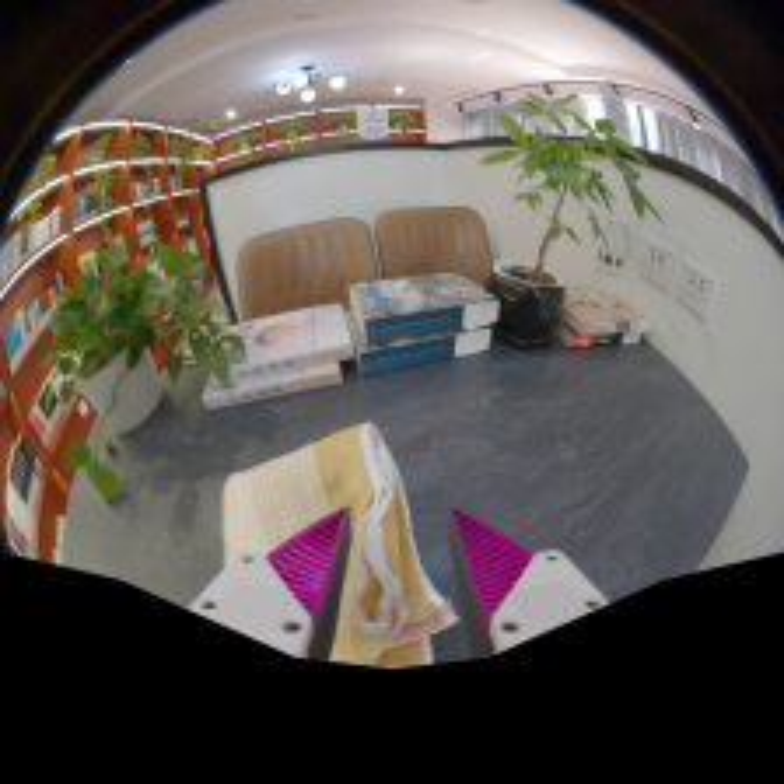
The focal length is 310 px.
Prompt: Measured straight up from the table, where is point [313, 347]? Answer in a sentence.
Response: It's 4.8 centimetres up.

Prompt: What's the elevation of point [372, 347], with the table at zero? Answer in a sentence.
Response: Its height is 4.2 centimetres.

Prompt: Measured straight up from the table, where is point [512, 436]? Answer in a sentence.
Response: It's 0.0 centimetres up.

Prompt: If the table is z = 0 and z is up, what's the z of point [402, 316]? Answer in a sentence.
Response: Its height is 7.9 centimetres.

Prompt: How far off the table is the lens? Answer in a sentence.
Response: The camera is at 27.0 centimetres.

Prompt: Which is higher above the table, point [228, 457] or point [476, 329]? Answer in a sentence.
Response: Point [476, 329] is higher.

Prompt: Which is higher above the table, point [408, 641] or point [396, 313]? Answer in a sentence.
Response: Point [396, 313] is higher.

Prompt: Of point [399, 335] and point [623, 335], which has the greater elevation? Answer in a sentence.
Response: Point [399, 335] is higher.

